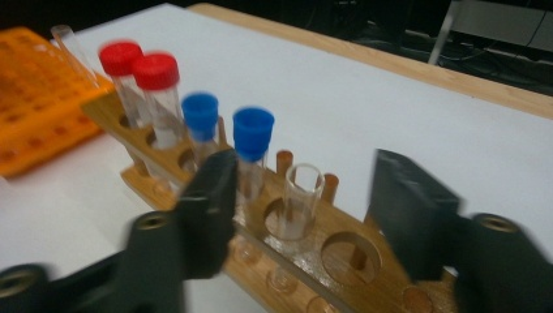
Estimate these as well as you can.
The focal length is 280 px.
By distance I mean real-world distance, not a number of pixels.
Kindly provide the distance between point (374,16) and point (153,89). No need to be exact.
The distance is about 215 cm.
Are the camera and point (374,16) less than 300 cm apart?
yes
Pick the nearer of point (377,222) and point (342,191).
That would be point (377,222).
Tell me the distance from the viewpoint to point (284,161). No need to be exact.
Close to 17 cm.
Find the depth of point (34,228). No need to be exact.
I'd say 22 cm.
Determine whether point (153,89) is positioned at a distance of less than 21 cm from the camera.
yes
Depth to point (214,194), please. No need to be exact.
I'd estimate 7 cm.
